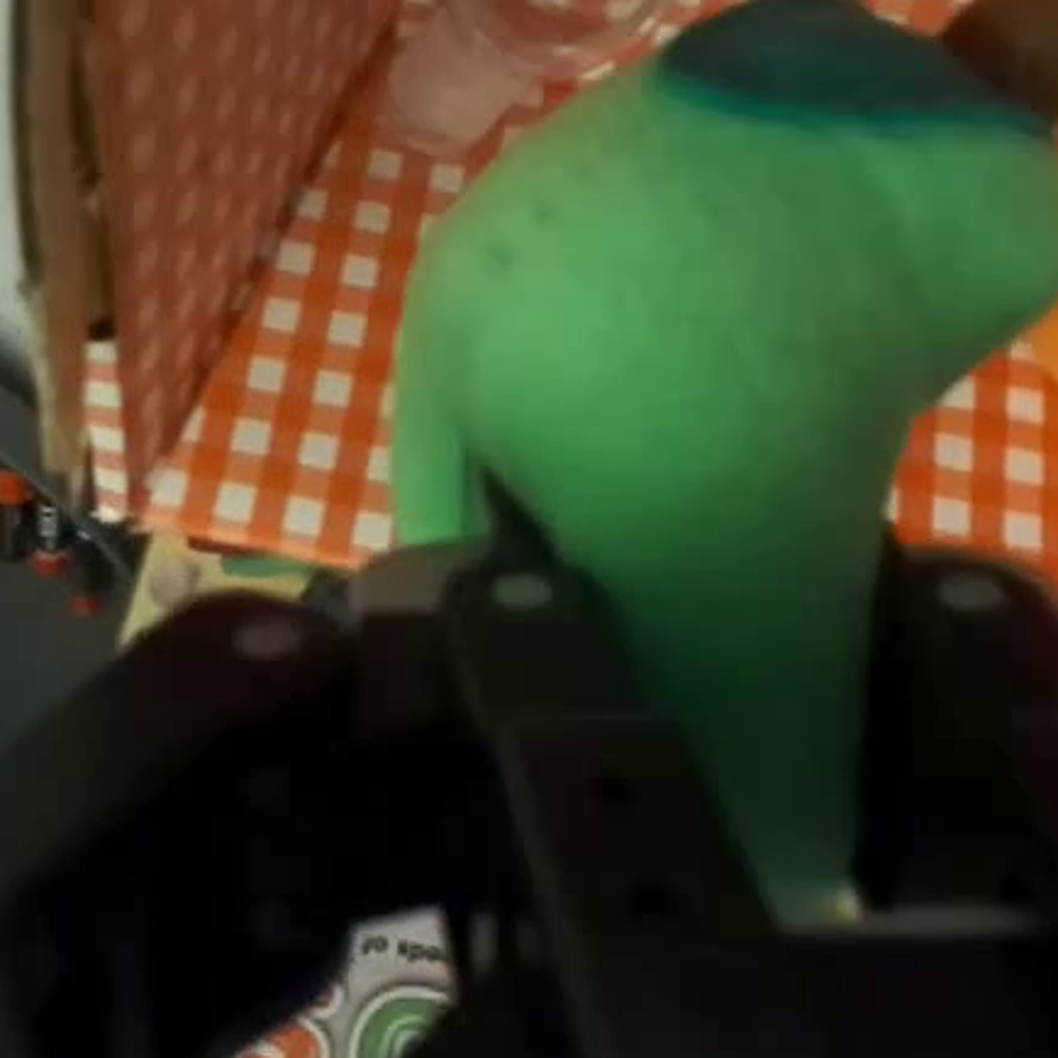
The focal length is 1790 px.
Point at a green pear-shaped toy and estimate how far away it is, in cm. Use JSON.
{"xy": [771, 232], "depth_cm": 13.8}
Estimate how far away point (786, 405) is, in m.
0.135
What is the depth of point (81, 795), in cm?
11.1
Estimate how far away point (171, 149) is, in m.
0.224
